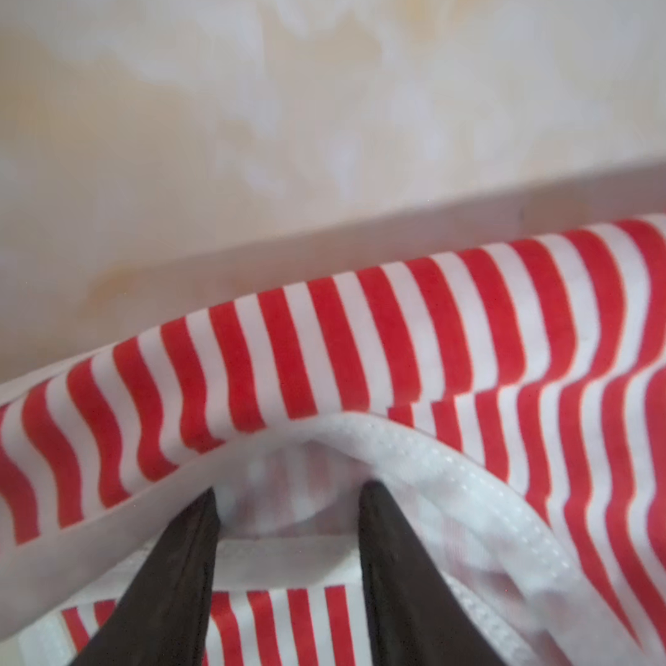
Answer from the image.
Lining up the fingers on the striped cloth at pixel (642, 364) means moving them 2.7 inches to the right and 1.5 inches up.
